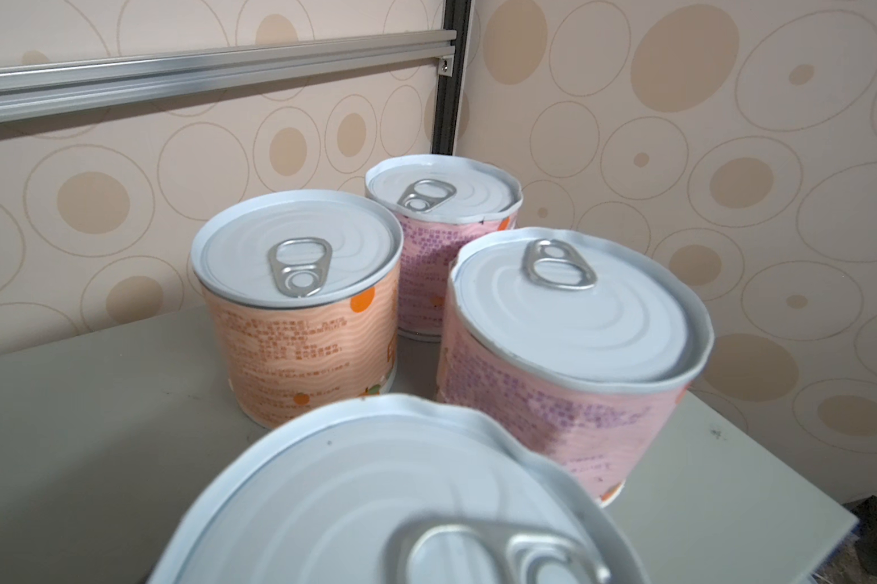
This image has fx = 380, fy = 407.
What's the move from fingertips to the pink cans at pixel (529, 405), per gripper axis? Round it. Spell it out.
Four centimetres to the right, two centimetres up and two centimetres forward.

